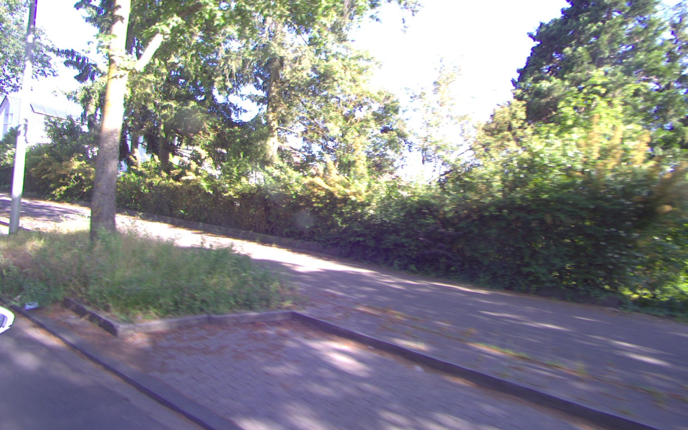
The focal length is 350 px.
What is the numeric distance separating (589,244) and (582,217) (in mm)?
524

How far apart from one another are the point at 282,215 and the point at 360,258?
10.6 feet

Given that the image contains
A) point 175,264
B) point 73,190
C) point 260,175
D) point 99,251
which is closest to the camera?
point 175,264

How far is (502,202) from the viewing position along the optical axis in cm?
758

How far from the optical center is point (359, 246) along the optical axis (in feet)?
32.6

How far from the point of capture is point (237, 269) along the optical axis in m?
5.47

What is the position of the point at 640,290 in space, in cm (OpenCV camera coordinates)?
(685, 148, 821)

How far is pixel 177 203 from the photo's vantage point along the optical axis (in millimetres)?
15698

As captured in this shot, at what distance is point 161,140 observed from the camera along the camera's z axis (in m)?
18.5

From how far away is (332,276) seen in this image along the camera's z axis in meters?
7.26

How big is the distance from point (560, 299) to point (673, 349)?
8.23ft

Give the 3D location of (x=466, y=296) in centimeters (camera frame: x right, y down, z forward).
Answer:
(226, 130, 662)

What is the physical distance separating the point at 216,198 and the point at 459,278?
35.8 feet

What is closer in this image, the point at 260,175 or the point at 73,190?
the point at 260,175

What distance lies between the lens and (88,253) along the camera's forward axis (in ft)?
18.0

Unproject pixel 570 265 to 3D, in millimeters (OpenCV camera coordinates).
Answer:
(4475, 775, 7030)

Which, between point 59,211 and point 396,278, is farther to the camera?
point 59,211

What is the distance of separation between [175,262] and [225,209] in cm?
773

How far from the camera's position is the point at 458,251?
8506 mm

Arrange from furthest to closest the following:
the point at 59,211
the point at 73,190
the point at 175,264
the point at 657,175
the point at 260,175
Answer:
the point at 73,190 > the point at 59,211 > the point at 260,175 > the point at 657,175 > the point at 175,264

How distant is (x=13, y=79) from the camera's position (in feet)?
55.2

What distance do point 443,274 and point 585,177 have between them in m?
3.46

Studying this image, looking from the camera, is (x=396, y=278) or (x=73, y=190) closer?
(x=396, y=278)
